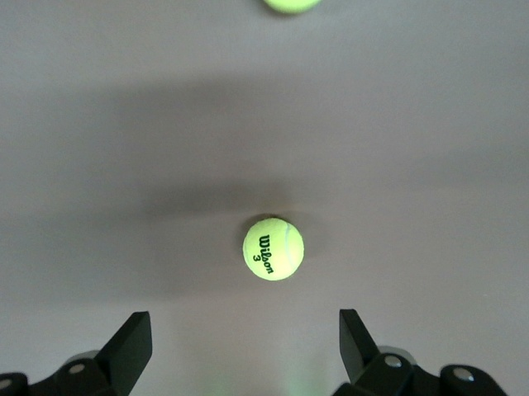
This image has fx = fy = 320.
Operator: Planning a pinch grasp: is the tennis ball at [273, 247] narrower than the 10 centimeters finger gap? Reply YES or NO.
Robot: YES
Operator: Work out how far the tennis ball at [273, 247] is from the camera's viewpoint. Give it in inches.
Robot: 12.8 inches
